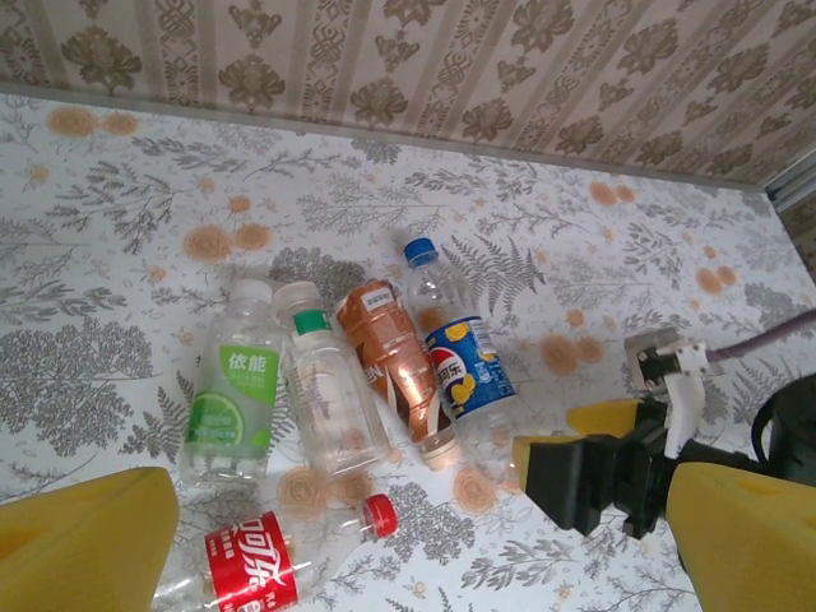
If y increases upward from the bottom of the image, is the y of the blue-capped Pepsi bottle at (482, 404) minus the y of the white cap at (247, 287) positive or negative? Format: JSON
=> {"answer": "negative"}
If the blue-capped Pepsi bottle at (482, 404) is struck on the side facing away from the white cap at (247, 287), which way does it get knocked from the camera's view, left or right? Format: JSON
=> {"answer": "left"}
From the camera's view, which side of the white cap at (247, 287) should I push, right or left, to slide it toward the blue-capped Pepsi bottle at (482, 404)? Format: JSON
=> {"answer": "left"}
